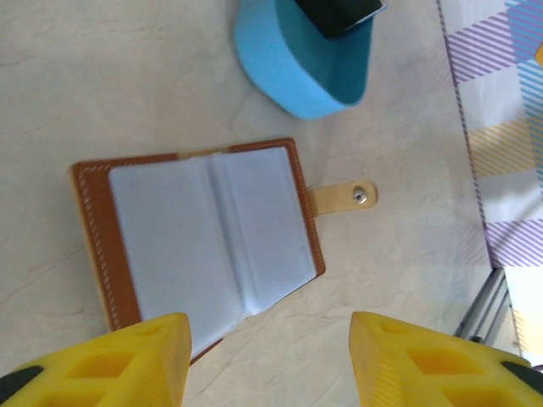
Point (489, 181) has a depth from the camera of 0.61 m.
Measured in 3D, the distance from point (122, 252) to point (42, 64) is 0.09 m.
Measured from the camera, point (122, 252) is 0.14 m away.
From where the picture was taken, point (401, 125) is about 0.39 m away.
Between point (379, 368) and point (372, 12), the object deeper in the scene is point (372, 12).
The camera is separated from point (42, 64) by 0.14 m.
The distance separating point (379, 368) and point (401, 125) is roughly 0.37 m.
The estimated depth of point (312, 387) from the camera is 0.24 m.
